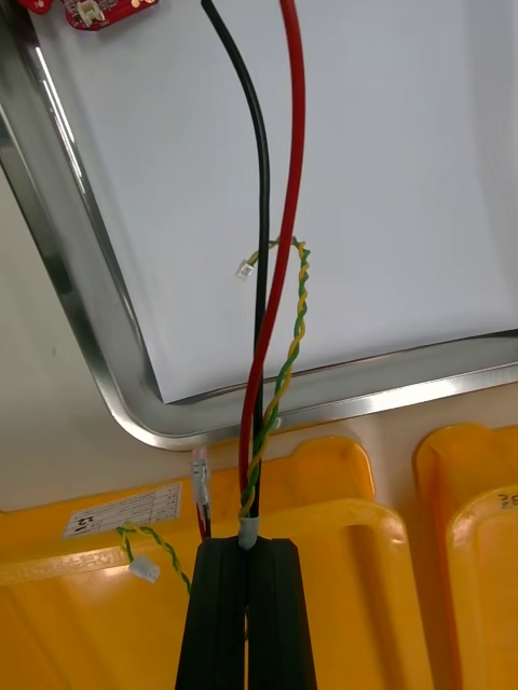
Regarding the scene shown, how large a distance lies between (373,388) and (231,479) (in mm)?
105

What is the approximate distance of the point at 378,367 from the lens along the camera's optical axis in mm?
233

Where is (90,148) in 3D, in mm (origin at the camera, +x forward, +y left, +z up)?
(208, 78, 97)

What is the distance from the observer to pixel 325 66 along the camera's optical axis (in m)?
0.191

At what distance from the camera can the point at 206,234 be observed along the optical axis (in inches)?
8.68

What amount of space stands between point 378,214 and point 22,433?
252mm

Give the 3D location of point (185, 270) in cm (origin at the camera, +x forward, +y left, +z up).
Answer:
(22.8, 3.5, 4.0)

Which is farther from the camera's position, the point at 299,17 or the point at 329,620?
the point at 329,620

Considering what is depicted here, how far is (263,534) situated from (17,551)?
0.143 metres

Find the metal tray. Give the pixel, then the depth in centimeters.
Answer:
(67, 283), 20.2 centimeters

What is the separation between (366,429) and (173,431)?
0.385ft

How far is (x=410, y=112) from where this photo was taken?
19.7 centimetres

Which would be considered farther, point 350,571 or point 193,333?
point 350,571

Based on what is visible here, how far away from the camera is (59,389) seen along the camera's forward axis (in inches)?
10.27

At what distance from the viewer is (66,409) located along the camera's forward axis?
0.265 metres

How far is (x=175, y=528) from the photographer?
21.3 centimetres

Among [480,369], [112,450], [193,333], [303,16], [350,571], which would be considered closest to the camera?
[303,16]

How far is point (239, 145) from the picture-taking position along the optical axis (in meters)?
0.205
